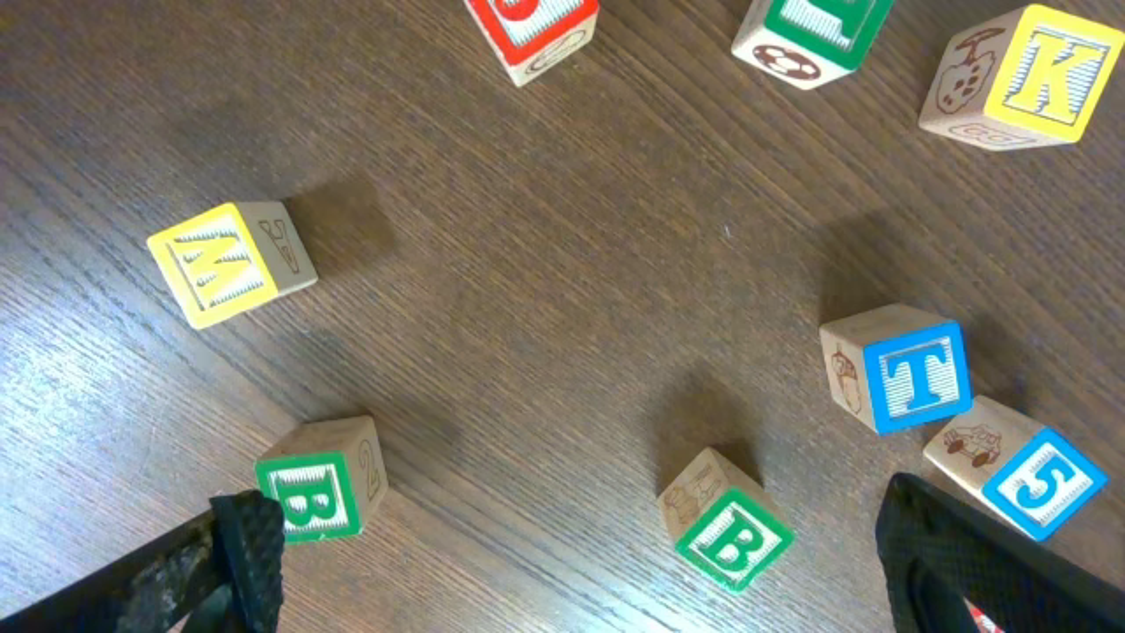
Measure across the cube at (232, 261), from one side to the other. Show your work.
Actual size ≈ 3.0 cm
Edge pixels: (210, 210), (252, 306)
Apparent size = √((252 - 210)² + (306 - 210)²) = 105 px
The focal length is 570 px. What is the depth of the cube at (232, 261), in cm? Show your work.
Depth = focal length × actual size / apparent size = 570 × 3.0 / 105 = 16.3 cm
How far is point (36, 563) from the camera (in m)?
0.221
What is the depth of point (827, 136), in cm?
19.0
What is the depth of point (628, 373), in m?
0.207
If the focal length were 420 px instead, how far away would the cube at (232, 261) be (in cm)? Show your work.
Depth = focal length × actual size / apparent size = 420 × 3.0 / 105 = 12.0 cm
